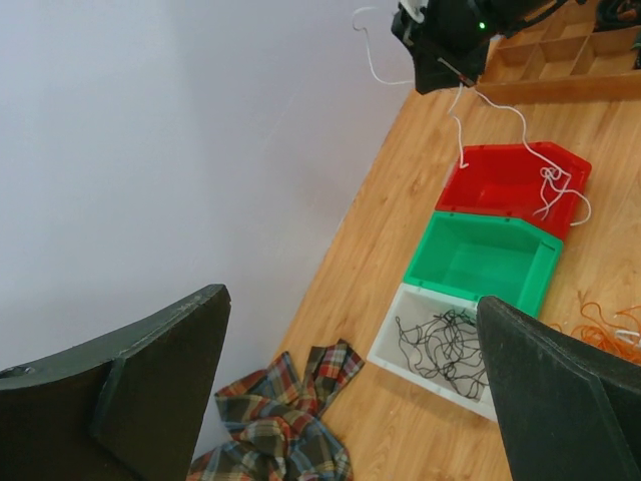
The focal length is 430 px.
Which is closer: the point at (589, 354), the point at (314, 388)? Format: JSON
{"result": "point at (589, 354)"}
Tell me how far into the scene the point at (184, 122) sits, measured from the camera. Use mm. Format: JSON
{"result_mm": 696}
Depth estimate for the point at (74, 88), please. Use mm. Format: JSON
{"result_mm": 604}
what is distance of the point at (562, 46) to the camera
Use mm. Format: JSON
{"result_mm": 688}
